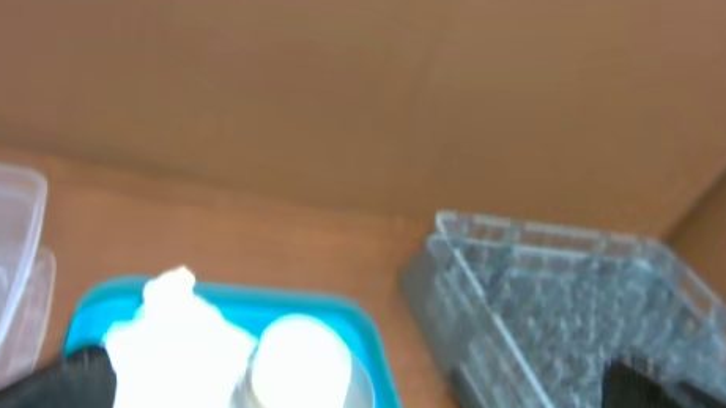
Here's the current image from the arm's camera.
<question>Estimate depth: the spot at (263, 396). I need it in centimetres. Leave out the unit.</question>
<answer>40.1</answer>
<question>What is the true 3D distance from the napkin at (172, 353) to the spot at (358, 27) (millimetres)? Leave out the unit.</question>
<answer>393</answer>
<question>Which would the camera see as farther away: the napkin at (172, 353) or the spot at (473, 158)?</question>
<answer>spot at (473, 158)</answer>
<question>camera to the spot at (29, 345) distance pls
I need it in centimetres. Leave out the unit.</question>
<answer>42.5</answer>
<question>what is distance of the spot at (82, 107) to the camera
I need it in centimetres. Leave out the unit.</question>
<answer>57.0</answer>
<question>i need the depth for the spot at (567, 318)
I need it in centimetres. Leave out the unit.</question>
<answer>72.8</answer>
